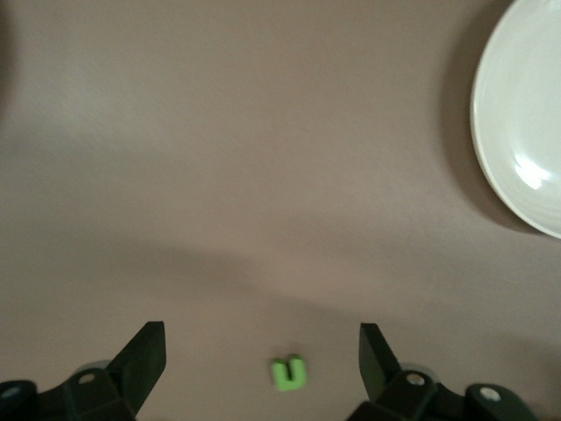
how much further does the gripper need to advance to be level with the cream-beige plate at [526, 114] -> 0.092 metres
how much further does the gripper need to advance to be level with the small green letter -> 0.098 metres
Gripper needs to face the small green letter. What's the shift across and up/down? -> 0.015 metres right and 0.071 metres down
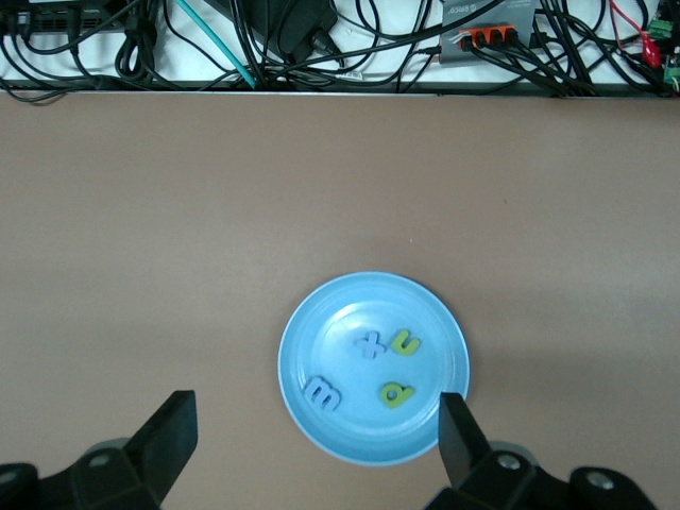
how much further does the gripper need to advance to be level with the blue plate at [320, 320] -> 0.286 metres
